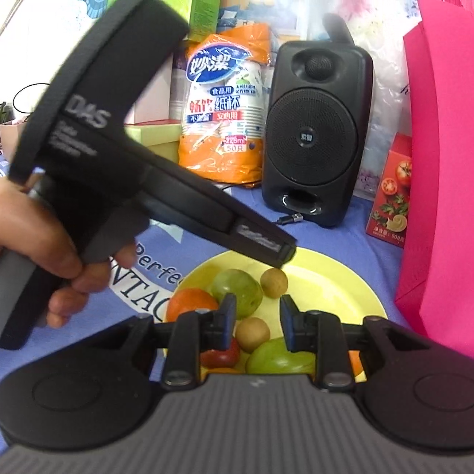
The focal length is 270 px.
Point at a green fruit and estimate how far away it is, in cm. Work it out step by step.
Location: (236, 282)
Endpoints: (217, 274), (256, 308)
Apparent size = √((256 - 217)² + (308 - 274)²) = 52 px
Physical size ≈ 4.3 cm
Distance from the camera = focal length · physical size / apparent size = 270 · 4.3 / 52 = 22.3 cm
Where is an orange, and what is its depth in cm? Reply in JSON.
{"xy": [186, 300], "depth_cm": 19.4}
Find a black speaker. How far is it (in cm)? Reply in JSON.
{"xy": [319, 106], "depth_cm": 28.2}
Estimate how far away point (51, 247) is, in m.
0.091
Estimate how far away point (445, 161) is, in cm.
17.8
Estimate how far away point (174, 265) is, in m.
0.273
